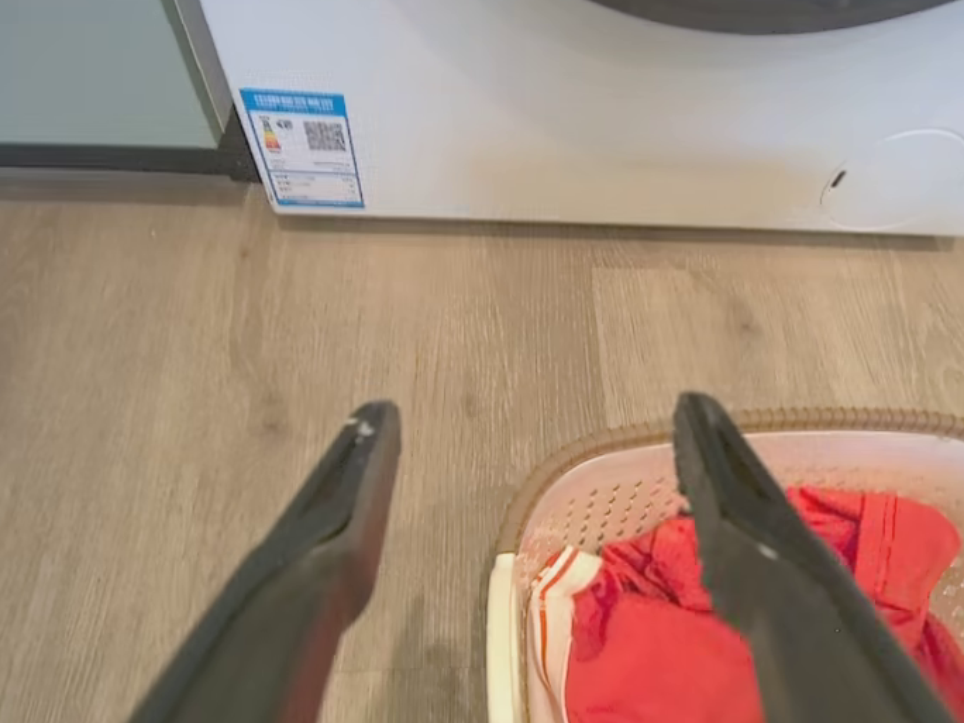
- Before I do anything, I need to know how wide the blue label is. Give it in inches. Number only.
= 2.8
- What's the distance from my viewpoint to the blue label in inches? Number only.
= 19.3
